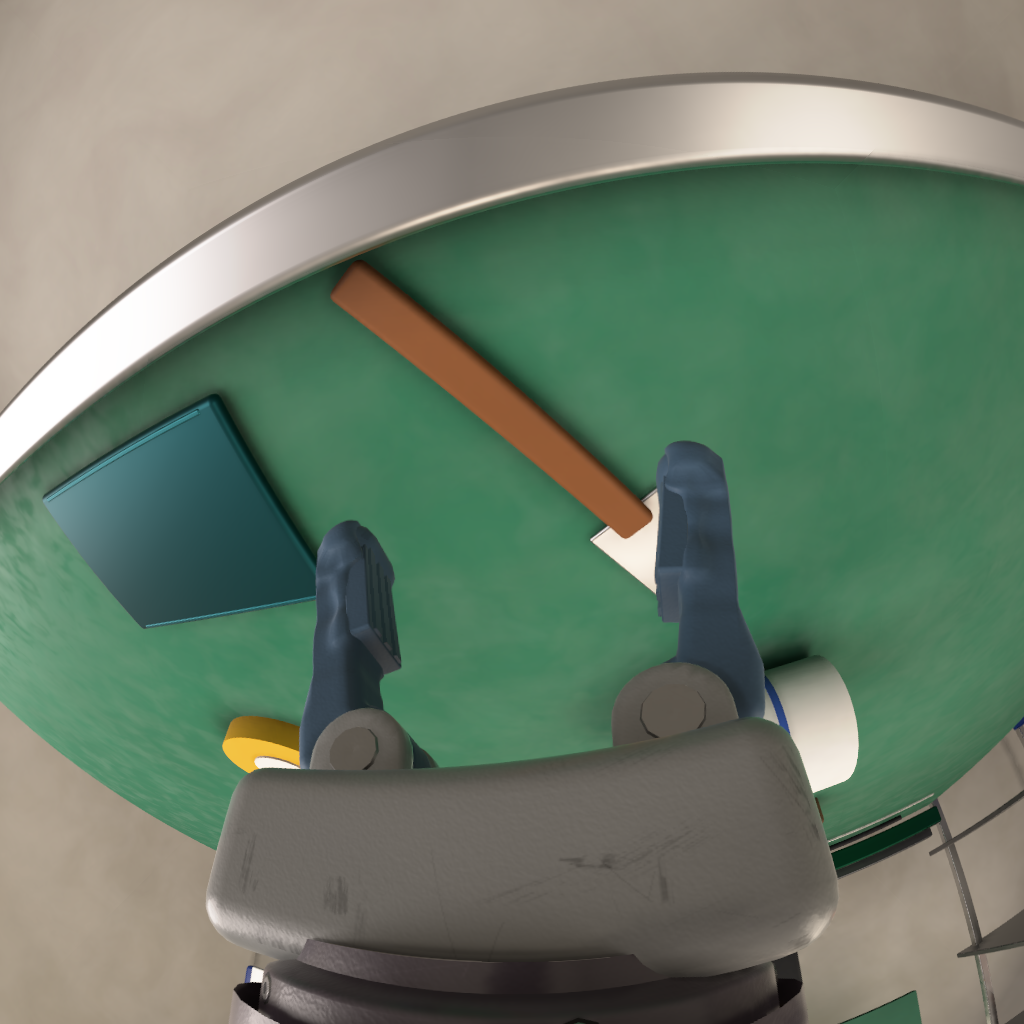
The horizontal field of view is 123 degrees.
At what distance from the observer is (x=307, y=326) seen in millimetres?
159

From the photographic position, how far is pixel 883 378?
0.166 meters

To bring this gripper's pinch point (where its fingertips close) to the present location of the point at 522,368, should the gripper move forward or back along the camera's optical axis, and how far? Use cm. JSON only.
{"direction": "forward", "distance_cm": 4.8}

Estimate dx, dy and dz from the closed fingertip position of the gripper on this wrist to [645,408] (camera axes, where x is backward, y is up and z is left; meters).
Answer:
(-0.057, 0.041, -0.052)

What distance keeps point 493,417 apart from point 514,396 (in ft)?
0.037

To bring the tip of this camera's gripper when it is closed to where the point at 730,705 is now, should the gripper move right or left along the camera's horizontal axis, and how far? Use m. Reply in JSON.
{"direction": "right", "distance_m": 0.029}

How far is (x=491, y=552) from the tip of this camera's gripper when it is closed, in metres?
0.103

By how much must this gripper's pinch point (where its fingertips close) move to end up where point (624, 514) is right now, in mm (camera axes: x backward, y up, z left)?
(-78, 0, -47)

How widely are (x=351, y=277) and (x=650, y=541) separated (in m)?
0.168

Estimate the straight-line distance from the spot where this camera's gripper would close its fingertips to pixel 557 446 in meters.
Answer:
0.066

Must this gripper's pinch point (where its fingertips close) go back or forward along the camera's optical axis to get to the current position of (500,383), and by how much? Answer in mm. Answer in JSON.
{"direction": "forward", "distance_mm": 44}

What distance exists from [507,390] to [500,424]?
0.55 inches

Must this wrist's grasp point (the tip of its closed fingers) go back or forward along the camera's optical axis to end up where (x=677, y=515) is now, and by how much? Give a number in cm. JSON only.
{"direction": "back", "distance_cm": 3.0}

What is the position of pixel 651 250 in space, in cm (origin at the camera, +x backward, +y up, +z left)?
(-14.4, 9.1, -4.8)

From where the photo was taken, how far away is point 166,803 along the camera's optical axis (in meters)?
0.604

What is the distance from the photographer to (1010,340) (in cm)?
14.3

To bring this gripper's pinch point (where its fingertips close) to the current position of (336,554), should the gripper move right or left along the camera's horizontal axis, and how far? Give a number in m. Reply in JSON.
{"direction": "left", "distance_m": 0.044}

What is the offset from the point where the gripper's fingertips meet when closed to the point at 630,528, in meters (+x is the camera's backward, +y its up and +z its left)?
(-0.083, -0.007, -0.051)

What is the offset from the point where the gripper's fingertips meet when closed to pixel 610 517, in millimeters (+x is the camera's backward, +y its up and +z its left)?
(-79, -2, -41)

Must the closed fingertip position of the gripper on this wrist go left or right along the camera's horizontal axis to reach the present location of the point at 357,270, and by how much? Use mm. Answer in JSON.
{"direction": "left", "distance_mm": 53}
